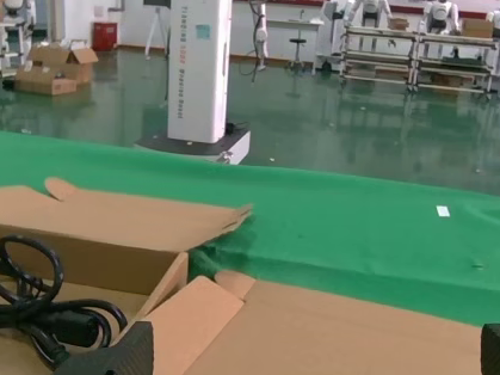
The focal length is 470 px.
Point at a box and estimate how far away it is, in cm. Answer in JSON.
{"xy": [474, 29], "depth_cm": 613.3}
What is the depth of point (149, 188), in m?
0.72
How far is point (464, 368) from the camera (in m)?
0.37
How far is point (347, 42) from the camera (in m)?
6.33
